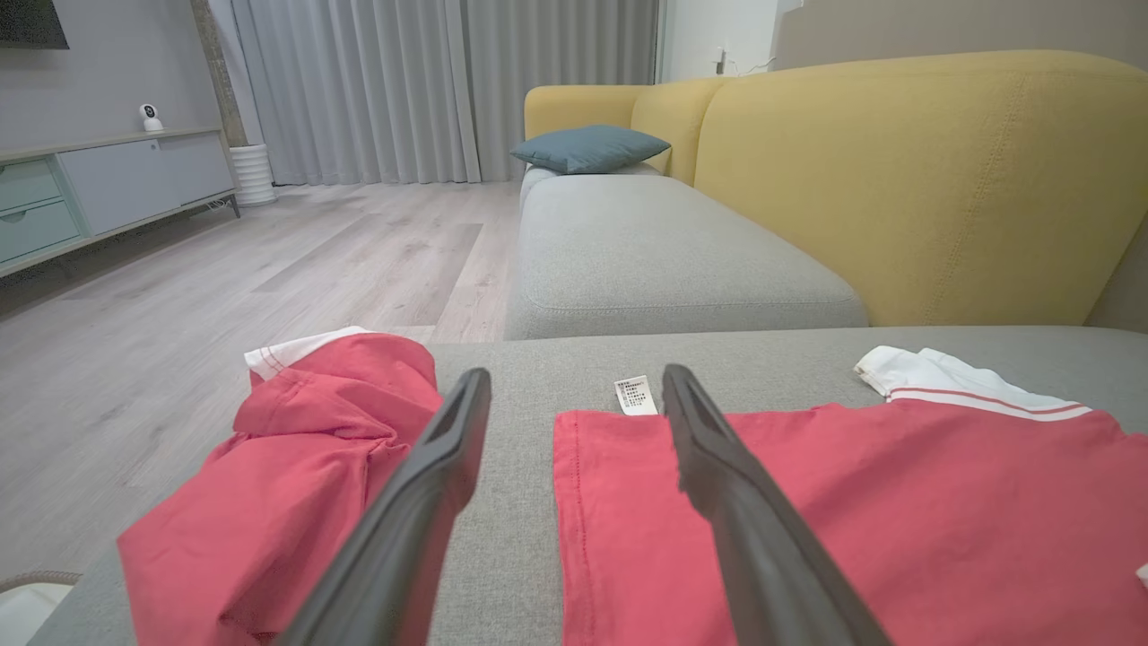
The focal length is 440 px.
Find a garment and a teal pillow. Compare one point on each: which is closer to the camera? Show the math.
Garment: at (966, 494), depth ≈ 25.4 cm
Teal pillow: at (595, 149), depth ≈ 162.9 cm
Comparison: 25.4 < 162.9
Answer: garment
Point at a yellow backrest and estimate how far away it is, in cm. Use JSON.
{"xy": [943, 169], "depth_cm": 58.2}
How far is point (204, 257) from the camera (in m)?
1.906
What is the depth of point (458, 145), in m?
3.483
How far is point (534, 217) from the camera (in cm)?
106.1
